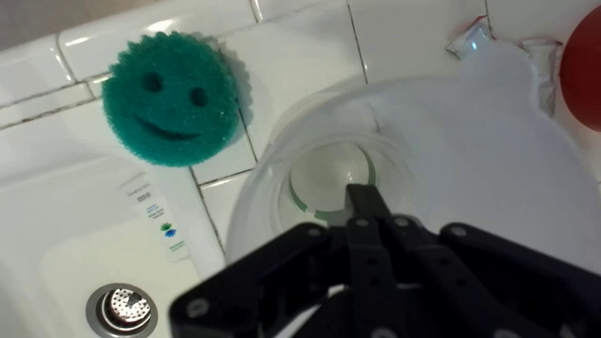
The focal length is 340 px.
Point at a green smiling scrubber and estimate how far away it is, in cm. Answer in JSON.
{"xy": [170, 95], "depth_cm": 25.0}
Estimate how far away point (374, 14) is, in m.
0.281
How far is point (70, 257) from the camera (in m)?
0.519
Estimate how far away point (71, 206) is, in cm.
49.6
